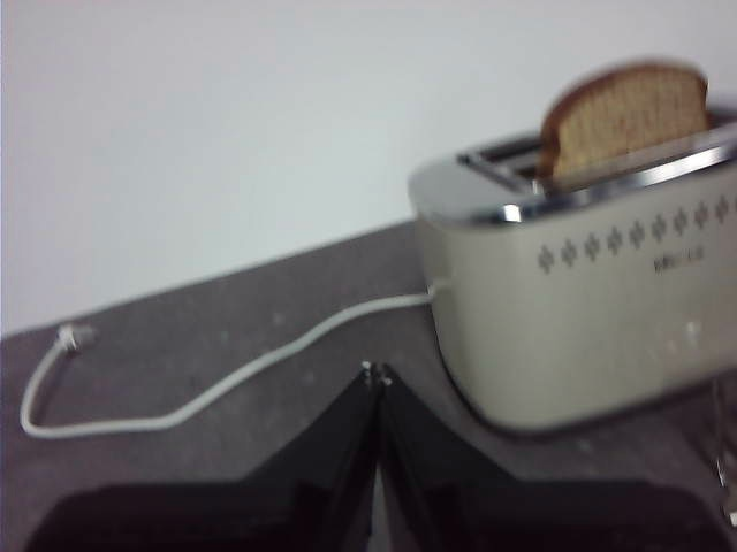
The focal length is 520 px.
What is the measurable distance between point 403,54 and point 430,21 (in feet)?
0.185

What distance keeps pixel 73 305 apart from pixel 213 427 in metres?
0.451

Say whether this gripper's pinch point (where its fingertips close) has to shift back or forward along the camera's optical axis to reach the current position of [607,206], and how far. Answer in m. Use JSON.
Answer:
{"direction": "forward", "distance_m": 0.149}

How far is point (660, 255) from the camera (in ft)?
0.986

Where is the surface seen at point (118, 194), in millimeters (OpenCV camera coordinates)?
(-367, -116, 745)

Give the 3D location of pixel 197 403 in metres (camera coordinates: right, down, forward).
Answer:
(-0.177, 0.125, 0.517)

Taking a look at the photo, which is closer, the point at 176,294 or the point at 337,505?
the point at 337,505

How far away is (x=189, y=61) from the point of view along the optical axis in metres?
0.695

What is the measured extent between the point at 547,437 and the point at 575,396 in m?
0.047

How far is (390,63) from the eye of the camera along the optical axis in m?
0.746

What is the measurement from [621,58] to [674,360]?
0.643m

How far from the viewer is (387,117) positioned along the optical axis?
775mm

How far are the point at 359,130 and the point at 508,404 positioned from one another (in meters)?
0.538

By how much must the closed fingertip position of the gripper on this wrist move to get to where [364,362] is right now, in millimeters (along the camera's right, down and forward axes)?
(-12, 57, 377)

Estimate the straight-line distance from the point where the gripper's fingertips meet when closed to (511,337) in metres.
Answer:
0.202

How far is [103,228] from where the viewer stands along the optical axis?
0.759 m

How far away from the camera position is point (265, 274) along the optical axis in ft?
2.543

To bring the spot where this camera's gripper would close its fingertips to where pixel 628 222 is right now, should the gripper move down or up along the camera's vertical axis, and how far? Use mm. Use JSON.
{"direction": "up", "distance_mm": 57}

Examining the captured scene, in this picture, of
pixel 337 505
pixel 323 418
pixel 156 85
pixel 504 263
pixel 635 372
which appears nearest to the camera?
pixel 337 505

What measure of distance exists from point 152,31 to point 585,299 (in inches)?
25.24

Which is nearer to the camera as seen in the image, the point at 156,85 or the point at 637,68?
the point at 637,68

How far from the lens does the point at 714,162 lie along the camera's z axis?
286 millimetres

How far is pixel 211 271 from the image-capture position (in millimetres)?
817

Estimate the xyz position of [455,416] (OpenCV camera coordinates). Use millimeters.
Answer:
(61, 110, 411)

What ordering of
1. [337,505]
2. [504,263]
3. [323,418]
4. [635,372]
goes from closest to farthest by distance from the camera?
[337,505] < [323,418] < [504,263] < [635,372]

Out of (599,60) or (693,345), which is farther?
(599,60)

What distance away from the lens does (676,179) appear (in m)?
0.284
